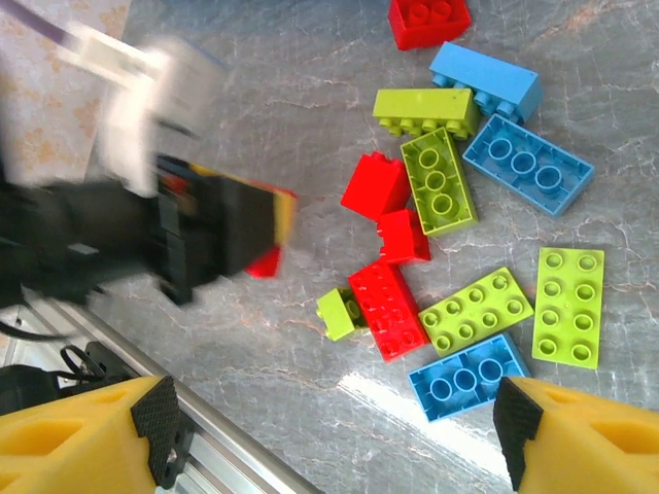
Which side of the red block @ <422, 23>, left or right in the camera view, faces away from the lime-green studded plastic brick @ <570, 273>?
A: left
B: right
A
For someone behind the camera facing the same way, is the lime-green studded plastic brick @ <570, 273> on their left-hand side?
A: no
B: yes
A
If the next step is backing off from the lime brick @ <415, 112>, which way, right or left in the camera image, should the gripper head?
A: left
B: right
A
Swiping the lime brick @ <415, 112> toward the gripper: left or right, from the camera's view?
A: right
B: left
B
